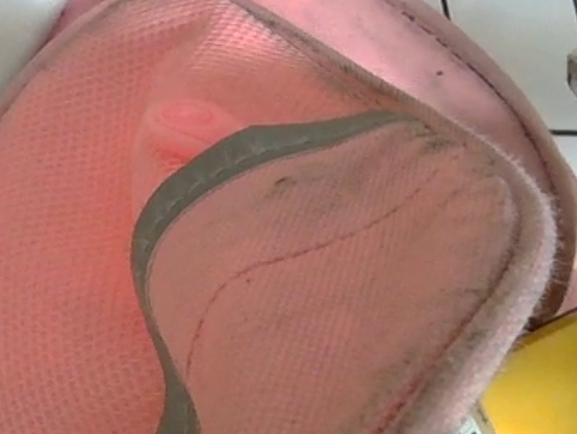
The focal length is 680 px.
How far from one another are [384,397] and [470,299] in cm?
1.4

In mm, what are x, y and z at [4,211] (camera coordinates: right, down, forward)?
(-79, -2, 184)

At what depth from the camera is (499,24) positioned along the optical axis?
0.405 meters

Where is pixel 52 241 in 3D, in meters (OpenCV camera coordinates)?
(-0.065, 0.007, 0.182)

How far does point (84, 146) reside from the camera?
187mm

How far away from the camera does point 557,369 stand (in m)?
0.185

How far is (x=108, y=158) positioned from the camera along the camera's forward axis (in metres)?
0.186

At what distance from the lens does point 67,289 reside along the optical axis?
17.9 cm

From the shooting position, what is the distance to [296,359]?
8.1cm

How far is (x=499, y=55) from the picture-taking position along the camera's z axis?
399 mm

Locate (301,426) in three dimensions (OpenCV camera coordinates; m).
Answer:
(0.001, 0.023, 0.074)

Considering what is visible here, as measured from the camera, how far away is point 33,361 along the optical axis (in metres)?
0.174

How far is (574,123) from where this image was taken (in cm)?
40.5
